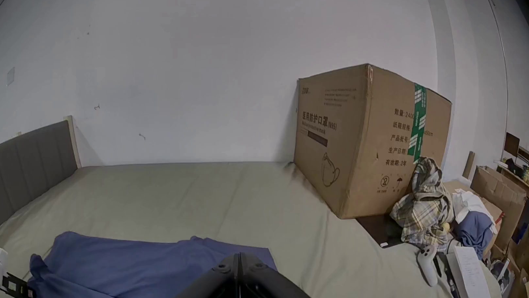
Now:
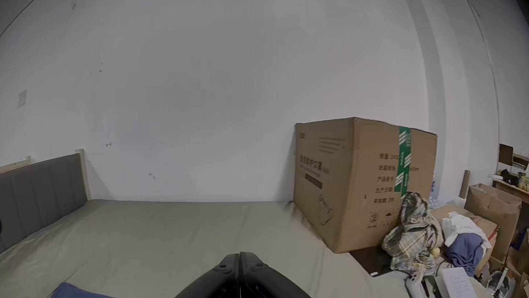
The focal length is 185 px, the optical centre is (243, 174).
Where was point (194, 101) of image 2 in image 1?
[186, 54]
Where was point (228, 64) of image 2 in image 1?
[224, 15]
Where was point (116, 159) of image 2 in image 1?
[104, 122]
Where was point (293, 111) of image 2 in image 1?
[295, 66]
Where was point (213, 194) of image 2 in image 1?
[207, 153]
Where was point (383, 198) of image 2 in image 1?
[395, 159]
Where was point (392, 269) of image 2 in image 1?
[402, 241]
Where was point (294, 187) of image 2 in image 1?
[295, 147]
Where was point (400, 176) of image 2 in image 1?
[413, 138]
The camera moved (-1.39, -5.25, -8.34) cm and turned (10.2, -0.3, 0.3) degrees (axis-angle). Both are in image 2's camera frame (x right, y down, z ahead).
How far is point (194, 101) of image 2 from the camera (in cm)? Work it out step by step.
Match in image 1: (186, 54)
Lens distortion: too large to triangulate
Depth by eye ≈ 103.7 cm
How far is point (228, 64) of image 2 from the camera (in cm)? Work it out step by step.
Match in image 1: (224, 15)
Lens distortion: too large to triangulate
Depth by eye ≈ 99.6 cm
